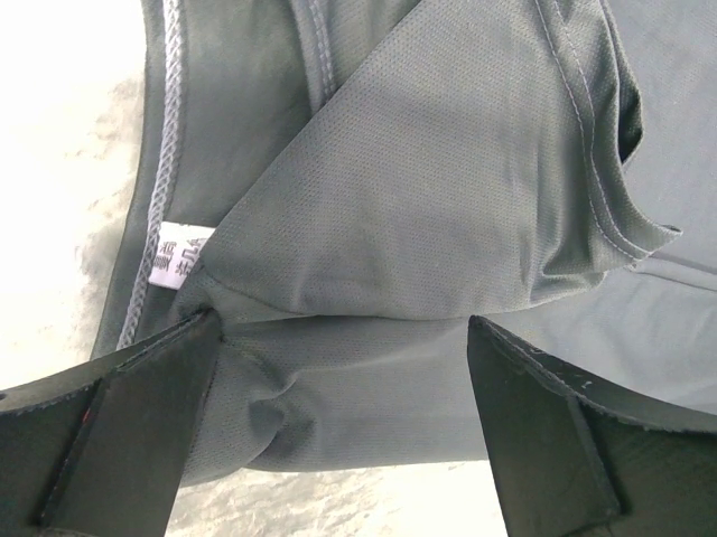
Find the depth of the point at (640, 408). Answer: 71 millimetres
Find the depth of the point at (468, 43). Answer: 145 millimetres
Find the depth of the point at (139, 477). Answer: 99 millimetres
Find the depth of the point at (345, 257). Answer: 153 millimetres
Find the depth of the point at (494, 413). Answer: 117 millimetres
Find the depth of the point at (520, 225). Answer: 179 millimetres
